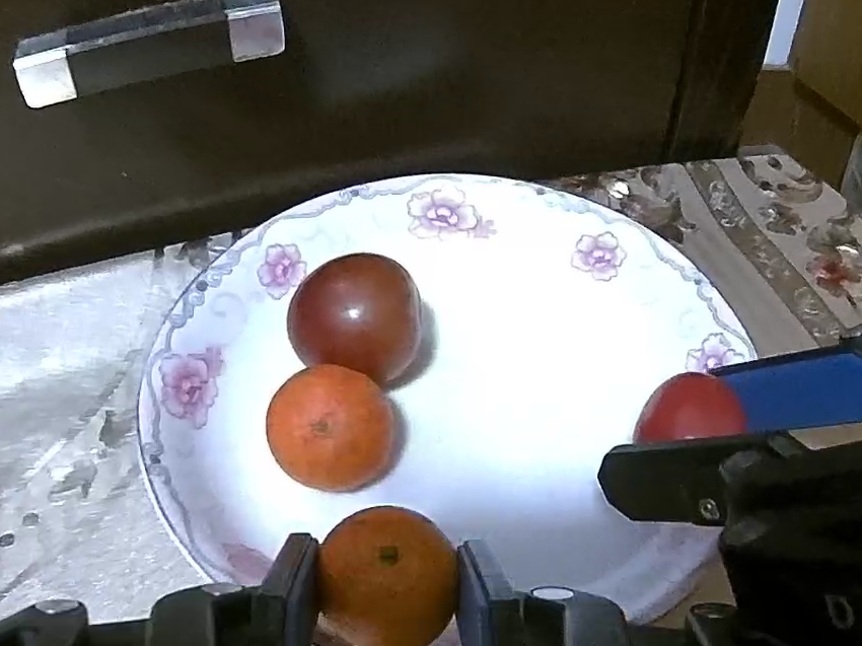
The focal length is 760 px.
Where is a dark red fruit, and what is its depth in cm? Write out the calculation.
Location: (353, 313)
Opposite edges: (293, 296), (421, 331)
Apparent size = √((421 - 293)² + (331 - 296)²) = 133 px
Physical size ≈ 3.9 cm
Distance from the camera = focal length · physical size / apparent size = 760 · 3.9 / 133 = 22.3 cm
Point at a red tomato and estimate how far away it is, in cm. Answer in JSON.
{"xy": [697, 405], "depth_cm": 16.8}
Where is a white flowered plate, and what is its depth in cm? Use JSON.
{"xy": [562, 309], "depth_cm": 25.6}
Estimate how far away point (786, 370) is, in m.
0.160
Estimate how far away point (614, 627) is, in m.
0.091
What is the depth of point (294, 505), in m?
0.209
